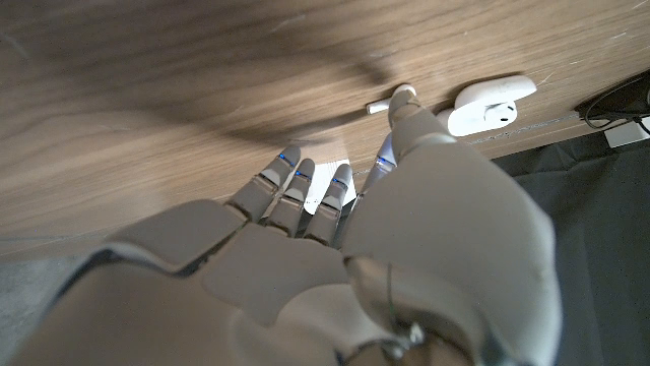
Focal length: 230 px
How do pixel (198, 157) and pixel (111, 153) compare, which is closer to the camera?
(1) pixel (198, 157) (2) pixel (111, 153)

2

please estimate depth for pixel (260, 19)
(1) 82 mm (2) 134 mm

1

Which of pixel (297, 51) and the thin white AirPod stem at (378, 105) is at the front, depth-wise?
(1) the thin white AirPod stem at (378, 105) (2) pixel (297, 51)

2

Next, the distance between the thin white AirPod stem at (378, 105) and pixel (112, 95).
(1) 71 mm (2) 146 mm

2

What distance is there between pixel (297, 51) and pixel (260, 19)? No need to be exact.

21 mm.

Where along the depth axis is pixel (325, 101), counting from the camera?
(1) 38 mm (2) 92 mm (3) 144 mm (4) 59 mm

3

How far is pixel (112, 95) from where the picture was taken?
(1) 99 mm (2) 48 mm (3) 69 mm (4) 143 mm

1

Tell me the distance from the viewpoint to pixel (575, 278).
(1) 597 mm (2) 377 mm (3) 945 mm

1

